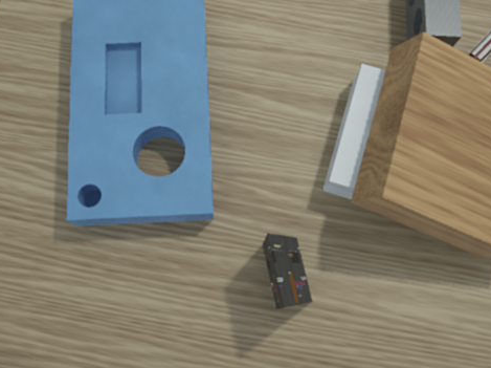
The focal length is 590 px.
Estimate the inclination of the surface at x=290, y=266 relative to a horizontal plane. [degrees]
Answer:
about 66°
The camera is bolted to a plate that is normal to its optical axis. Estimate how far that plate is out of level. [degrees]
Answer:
about 13°
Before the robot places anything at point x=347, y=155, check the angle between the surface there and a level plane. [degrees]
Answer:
about 0°
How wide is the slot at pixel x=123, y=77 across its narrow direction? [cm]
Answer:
about 3.3 cm
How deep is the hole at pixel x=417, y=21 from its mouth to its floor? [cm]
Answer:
about 0.6 cm
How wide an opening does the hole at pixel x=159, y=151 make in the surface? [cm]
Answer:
about 4.6 cm
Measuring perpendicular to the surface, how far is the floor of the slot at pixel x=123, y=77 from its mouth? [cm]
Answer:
about 1.0 cm
